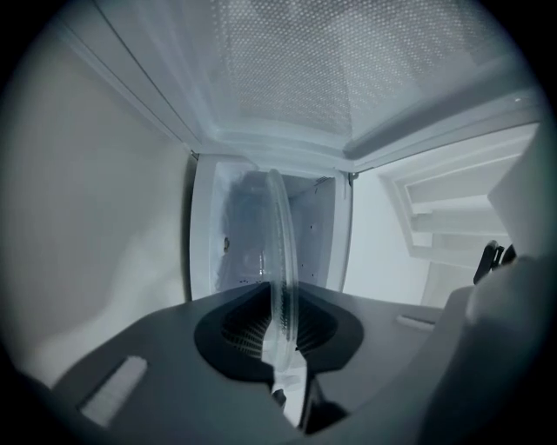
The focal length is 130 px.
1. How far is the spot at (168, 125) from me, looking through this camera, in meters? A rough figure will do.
Depth: 0.08 m.
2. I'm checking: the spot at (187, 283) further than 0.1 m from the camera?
yes
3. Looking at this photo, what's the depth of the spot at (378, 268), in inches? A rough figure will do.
I'd estimate 24 in.
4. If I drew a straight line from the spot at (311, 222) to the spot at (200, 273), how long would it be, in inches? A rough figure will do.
Around 10 in, point to point.
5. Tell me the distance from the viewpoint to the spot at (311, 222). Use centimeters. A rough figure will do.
That's 31 cm.
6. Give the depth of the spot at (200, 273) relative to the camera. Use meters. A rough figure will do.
Looks like 0.16 m.
